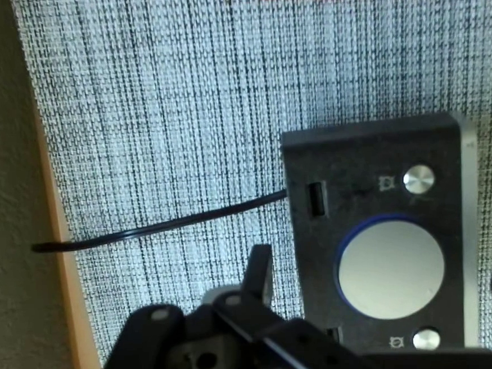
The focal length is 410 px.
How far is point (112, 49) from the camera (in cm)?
18.7
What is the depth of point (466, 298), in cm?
15.2
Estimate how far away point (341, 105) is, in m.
0.196
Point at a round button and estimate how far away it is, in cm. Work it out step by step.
Location: (392, 257)
Edges: (338, 269), (443, 269)
Apparent size = 443 - 338 = 105 px
True size: about 3.7 cm
Depth = focal length * true size / apparent size = 410 * 3.7 / 105 = 14.4 cm
